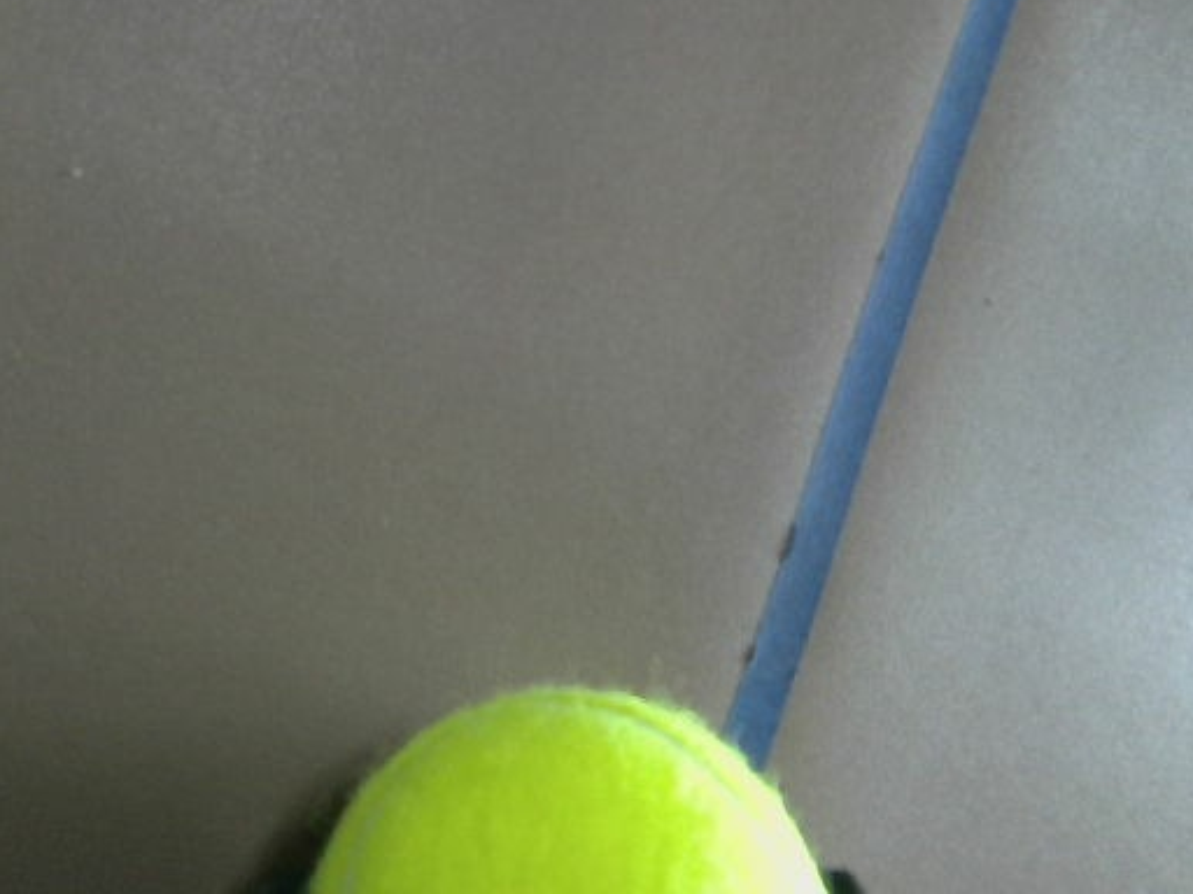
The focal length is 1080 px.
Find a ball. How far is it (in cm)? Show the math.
Pixel: (544, 790)
Edges: (359, 790), (774, 790)
Span in the image = 774 - 359 = 415 px
Actual span ~ 5.8 cm
Distance from the camera = focal length * actual span / span in the image = 1080 * 5.8 / 415 = 15.1 cm
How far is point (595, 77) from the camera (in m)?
0.18
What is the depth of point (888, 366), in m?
0.20
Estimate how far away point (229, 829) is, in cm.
15.7
